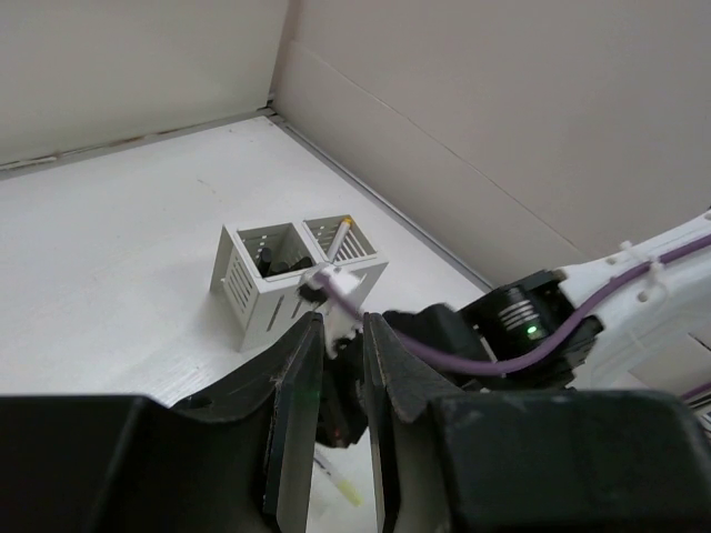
In the real scene, the spot at (316, 320) and the spot at (294, 362) are separated by 3.9 cm, point to point.
Seen from the camera, the spot at (294, 362) lies at a depth of 9.7 cm.
The estimated depth of the spot at (304, 223) from the camera is 56.0 cm.
The spot at (623, 400) has a depth from the camera of 3.4 cm.
The z-distance from the camera to the spot at (186, 339) is 53.6 cm.
